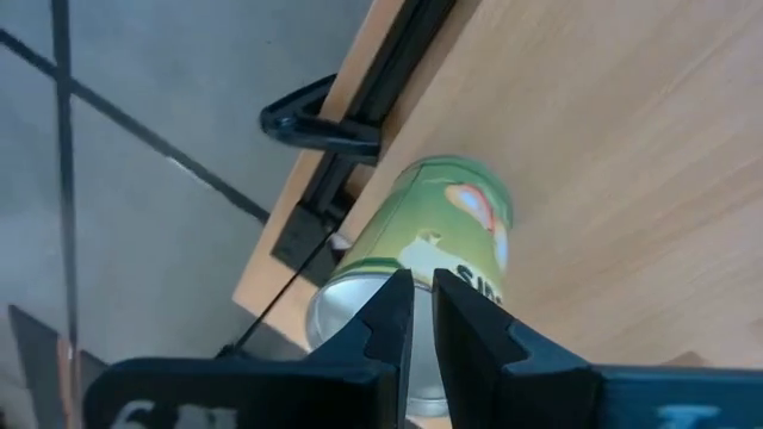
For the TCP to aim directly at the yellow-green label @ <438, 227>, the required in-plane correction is 0.9cm right and 0.5cm up.
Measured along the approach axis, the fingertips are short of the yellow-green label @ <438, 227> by 3.2cm.
